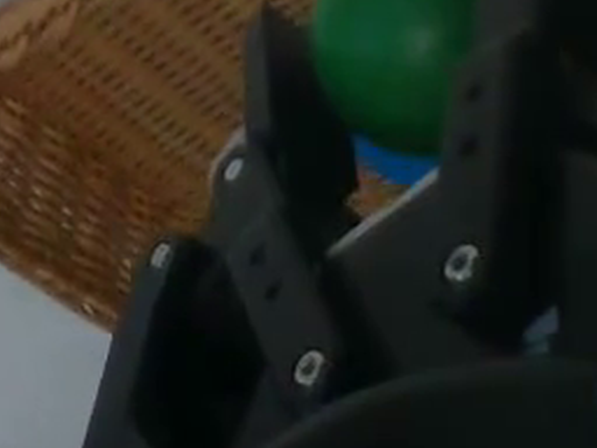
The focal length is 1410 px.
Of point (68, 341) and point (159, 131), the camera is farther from point (68, 341).
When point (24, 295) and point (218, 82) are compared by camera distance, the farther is point (24, 295).
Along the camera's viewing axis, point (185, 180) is 55.9cm out.
